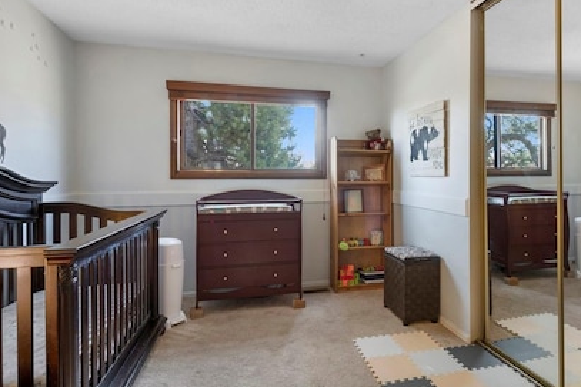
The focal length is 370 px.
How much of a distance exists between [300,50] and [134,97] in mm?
1657

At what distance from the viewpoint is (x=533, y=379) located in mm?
2058

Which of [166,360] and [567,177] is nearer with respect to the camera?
[567,177]

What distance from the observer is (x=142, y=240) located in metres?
2.77

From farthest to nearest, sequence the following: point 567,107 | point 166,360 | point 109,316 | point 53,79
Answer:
point 53,79 → point 166,360 → point 109,316 → point 567,107

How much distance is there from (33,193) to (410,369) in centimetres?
282

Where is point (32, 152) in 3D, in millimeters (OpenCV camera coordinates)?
(-1865, -316, 3027)

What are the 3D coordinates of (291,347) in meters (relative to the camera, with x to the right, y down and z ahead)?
(0.03, 1.07, 2.69)

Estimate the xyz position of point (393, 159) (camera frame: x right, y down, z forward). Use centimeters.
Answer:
(112, -37, 389)

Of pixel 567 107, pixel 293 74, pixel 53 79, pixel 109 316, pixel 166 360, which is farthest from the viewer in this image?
pixel 293 74

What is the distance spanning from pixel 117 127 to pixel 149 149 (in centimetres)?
34

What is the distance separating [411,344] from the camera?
2.61 metres

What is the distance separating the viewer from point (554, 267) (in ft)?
6.35

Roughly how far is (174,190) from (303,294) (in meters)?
1.64

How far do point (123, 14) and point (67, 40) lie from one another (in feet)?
2.92

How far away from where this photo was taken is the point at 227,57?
3.88m

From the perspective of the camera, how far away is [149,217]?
2674 mm

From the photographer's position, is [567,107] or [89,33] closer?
[567,107]

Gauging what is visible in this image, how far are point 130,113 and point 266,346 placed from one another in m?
2.52

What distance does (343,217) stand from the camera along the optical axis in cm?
402

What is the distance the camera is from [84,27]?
3.34 meters

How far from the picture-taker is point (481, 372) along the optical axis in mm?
2192

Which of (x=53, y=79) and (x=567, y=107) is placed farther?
(x=53, y=79)
